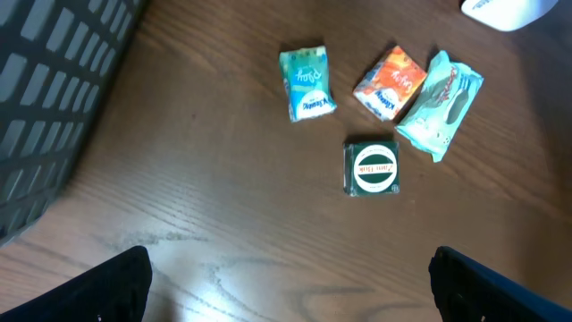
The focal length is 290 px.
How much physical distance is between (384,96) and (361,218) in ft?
0.504

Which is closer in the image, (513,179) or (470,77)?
(470,77)

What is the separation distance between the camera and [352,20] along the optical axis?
35.2cm

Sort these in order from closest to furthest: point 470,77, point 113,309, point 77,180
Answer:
point 113,309, point 77,180, point 470,77

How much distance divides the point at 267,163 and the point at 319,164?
0.064 meters

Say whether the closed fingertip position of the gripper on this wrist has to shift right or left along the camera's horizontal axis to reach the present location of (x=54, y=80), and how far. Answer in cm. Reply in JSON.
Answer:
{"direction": "left", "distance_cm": 15.4}

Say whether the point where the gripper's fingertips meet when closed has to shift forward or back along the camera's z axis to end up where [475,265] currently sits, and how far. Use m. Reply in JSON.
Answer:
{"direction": "back", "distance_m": 0.018}

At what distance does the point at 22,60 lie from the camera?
15.5cm

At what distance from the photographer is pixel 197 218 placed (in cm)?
33.4

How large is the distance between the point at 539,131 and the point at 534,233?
0.149 m

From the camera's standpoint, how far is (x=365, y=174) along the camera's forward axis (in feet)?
1.117

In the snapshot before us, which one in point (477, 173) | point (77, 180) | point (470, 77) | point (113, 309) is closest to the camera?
point (113, 309)

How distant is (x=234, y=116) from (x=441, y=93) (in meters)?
0.242

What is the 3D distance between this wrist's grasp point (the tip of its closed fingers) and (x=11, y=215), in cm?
23.1

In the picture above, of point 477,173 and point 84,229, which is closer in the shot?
point 84,229

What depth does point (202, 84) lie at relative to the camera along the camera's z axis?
325 mm

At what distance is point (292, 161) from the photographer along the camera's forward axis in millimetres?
349

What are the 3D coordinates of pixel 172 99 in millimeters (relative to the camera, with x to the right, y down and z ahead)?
(-128, -69, 321)

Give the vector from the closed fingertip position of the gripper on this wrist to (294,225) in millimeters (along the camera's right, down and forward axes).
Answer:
(8, 45, 260)

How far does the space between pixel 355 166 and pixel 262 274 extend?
0.560ft

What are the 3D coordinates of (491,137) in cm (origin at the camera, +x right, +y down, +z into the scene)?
(28.0, -3.4, 39.8)

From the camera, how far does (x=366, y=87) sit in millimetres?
335

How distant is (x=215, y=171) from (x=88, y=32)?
0.176m

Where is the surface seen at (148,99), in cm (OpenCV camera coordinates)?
(-15.3, -6.8, 31.6)

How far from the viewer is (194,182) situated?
0.330 m

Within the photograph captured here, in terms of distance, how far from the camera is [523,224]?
417mm

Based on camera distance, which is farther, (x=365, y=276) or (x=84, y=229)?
(x=365, y=276)
